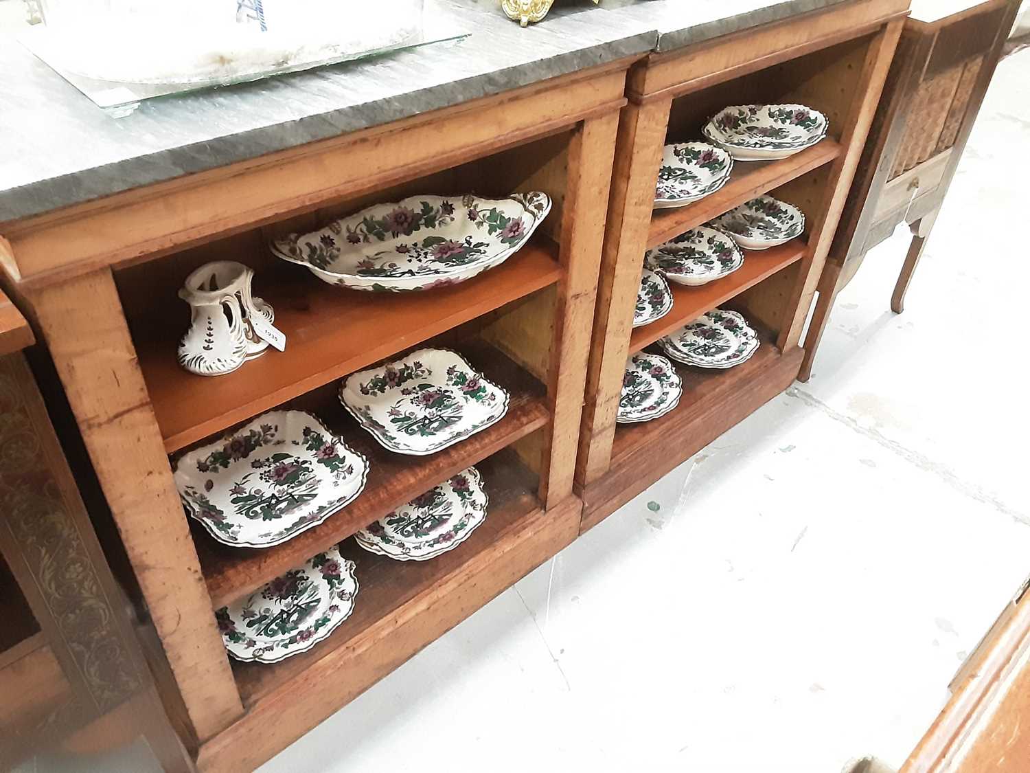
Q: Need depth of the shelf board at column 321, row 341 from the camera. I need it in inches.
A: Roughly 55.2 in from the viewpoint.
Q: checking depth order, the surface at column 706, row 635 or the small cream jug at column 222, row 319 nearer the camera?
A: The small cream jug at column 222, row 319, by the look of it.
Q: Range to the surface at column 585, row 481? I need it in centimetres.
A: Maybe 190.2 cm.
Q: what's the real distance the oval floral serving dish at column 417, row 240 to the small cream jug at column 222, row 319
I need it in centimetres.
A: Estimated: 37.6 cm.
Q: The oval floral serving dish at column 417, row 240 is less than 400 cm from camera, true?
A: yes
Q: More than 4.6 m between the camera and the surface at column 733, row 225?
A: no
